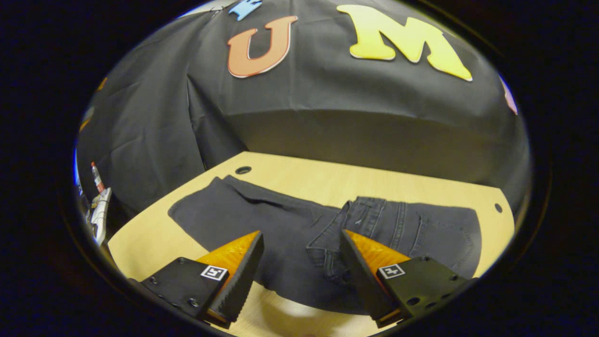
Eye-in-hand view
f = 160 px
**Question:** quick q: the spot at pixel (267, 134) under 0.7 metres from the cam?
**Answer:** Yes

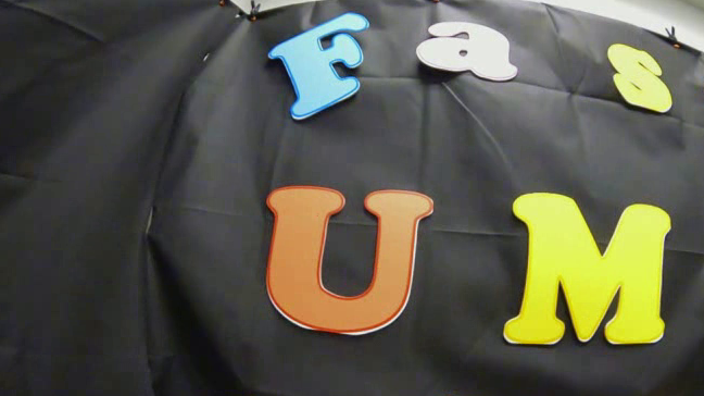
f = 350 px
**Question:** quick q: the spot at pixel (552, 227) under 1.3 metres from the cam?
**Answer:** Yes

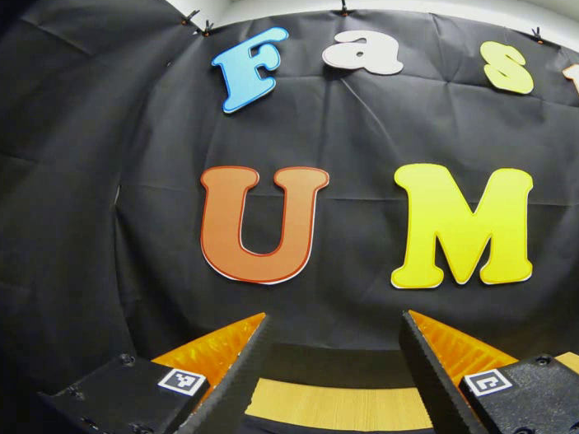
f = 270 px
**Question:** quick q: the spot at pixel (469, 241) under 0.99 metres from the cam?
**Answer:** Yes

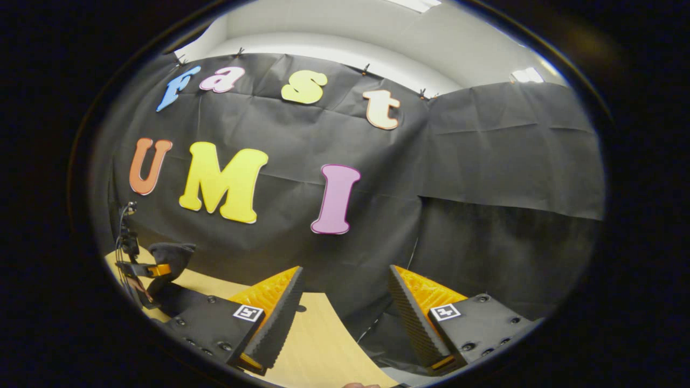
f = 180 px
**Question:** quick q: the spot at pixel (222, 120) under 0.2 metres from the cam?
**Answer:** No

